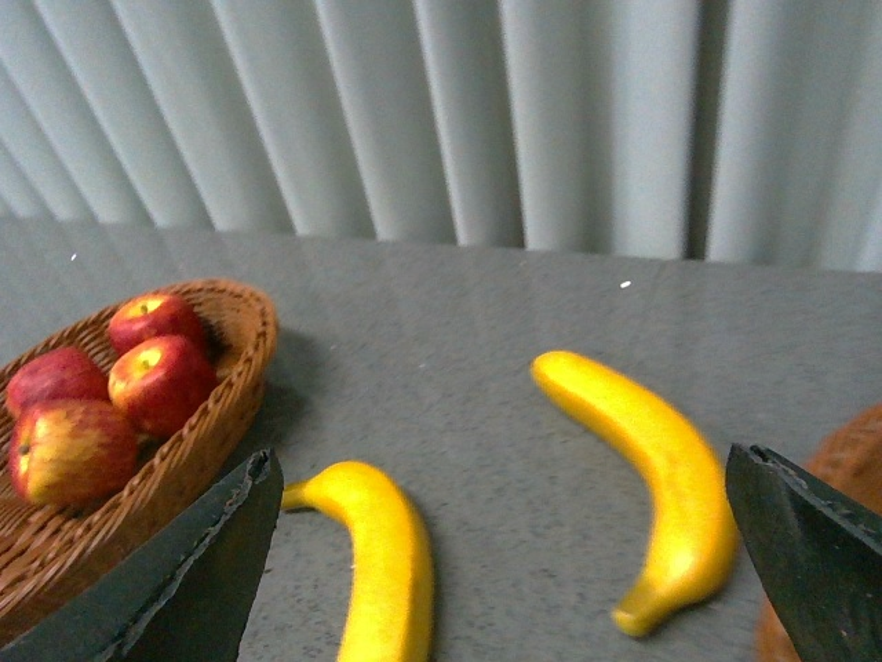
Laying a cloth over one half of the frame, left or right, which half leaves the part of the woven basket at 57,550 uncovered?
Right

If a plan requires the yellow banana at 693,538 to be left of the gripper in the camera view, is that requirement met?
No

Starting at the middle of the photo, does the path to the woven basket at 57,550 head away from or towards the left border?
Towards

